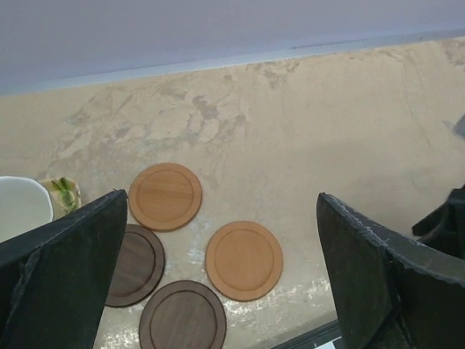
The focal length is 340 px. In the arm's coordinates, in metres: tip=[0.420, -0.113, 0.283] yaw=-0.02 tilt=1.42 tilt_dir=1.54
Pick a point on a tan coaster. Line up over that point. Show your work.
Tan coaster: pixel (243, 253)
Where the gripper would land: (213, 300)
Offset right in the image ~ 0.034 m
Offset up in the image ~ 0.051 m
Image right, in the arm's axes = (cos(yaw), sin(yaw)) = (cos(-0.02), sin(-0.02)) = (1.000, -0.020)
Image up, in the arm's axes = (-sin(yaw), cos(yaw)) = (0.020, 1.000)
Move = offset right * image right + offset up * image up = 0.034 * (1.000, -0.020) + 0.051 * (0.020, 1.000) = (0.035, 0.050) m
Target = tip + move = (0.420, -0.113) + (0.035, 0.050) = (0.455, -0.063) m
Length of the move = sqrt(0.035**2 + 0.050**2) = 0.061 m
Lined up before the move (within 0.02 m)? 0.061 >= 0.02, so no
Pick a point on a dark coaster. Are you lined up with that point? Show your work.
Dark coaster: pixel (140, 266)
Where the gripper would land: (213, 300)
Offset right in the image ~ -0.083 m
Offset up in the image ~ 0.033 m
Image right, in the arm's axes = (cos(yaw), sin(yaw)) = (cos(-0.02), sin(-0.02)) = (1.000, -0.020)
Image up, in the arm's axes = (-sin(yaw), cos(yaw)) = (0.020, 1.000)
Move = offset right * image right + offset up * image up = -0.083 * (1.000, -0.020) + 0.033 * (0.020, 1.000) = (-0.082, 0.035) m
Target = tip + move = (0.420, -0.113) + (-0.082, 0.035) = (0.338, -0.078) m
Length of the move = sqrt((-0.082)**2 + 0.035**2) = 0.089 m
Lined up (within 0.02 m)? 0.089 >= 0.02, so no
